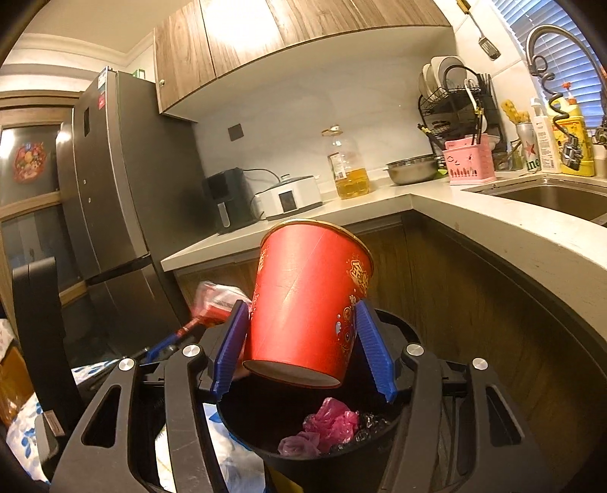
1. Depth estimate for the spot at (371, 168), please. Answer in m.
1.152 m
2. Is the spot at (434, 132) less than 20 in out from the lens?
no
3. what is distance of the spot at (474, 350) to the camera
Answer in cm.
35.7 cm
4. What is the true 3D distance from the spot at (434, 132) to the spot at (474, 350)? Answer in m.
1.090 m
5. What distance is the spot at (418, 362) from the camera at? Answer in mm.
66 mm
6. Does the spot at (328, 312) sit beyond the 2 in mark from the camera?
yes
